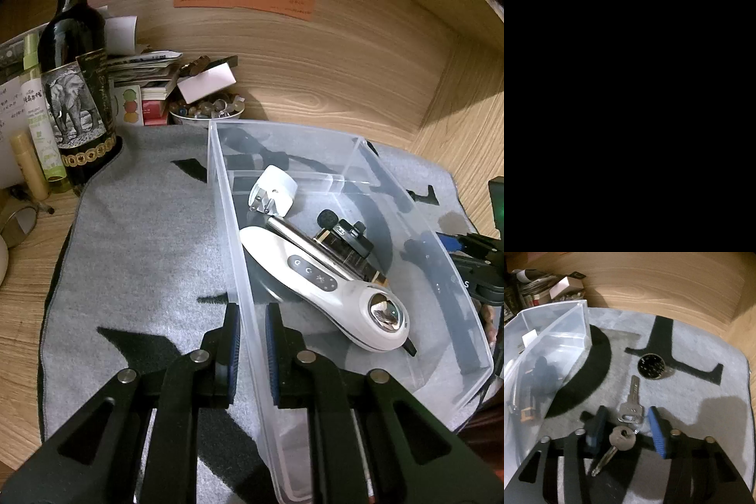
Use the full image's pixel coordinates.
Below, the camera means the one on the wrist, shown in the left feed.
camera range to the grey mat at pixel 146,264 (m) = 0.177
further back: point 378,139 or the small black clip microphone at pixel 346,240 = point 378,139
range the grey mat at pixel 146,264 to point 416,161 (m) = 0.468
the white plug adapter at pixel 276,190 depth (m) = 0.201
point 416,161 camera distance (m) = 0.349
point 298,225 depth from viewpoint (m) = 0.223
far object point 116,383 vs point 225,343 = point 225,343
